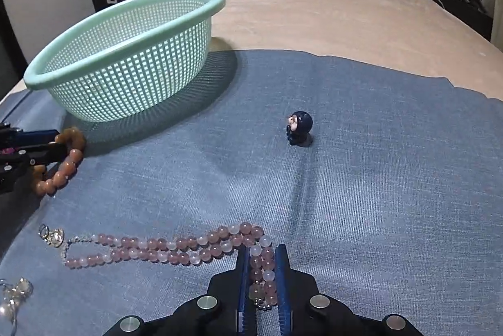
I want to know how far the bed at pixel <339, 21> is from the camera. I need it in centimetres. About 30.1 centimetres
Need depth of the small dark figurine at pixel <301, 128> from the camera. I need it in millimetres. About 146 millimetres
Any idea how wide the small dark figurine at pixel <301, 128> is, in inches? About 0.6 inches
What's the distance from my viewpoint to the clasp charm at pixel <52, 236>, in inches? About 5.1 inches
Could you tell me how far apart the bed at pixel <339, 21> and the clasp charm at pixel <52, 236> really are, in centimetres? About 42.8 centimetres
